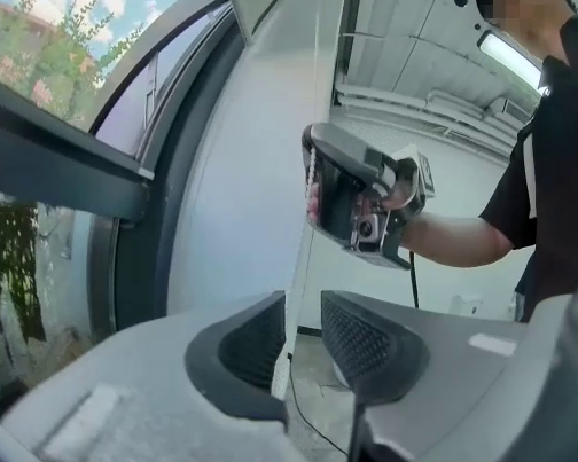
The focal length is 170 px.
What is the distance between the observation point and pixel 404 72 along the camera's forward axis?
1117 mm

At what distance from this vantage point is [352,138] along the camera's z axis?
146mm

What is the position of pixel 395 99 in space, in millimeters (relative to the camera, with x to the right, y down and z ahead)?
(1045, -1276, 1233)

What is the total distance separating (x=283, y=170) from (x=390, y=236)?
179 mm

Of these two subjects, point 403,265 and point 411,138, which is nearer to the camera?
point 403,265

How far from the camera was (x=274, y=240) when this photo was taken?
25.7cm

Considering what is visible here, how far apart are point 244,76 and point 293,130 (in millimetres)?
195

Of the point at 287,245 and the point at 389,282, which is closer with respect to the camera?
the point at 287,245

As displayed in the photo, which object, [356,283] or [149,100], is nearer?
[149,100]

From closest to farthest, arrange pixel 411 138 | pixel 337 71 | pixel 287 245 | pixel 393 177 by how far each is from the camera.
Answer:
pixel 393 177, pixel 287 245, pixel 337 71, pixel 411 138

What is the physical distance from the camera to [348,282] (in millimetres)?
1558

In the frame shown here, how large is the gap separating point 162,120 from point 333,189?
0.314 metres

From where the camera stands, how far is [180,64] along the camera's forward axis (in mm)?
233

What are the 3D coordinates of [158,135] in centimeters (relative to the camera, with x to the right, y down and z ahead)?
(-23.1, -15.9, 23.6)

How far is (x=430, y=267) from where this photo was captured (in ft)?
4.707

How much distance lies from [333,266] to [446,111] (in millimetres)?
1997

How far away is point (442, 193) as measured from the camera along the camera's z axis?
1.607 metres

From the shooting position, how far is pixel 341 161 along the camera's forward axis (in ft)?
0.496

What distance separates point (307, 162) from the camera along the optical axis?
7.11 inches

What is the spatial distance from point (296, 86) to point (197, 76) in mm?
213

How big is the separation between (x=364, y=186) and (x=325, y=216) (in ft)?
0.195

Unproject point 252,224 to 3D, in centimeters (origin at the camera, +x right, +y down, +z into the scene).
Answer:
(-5.6, -1.0, 26.4)

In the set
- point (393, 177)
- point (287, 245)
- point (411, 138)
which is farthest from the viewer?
point (411, 138)
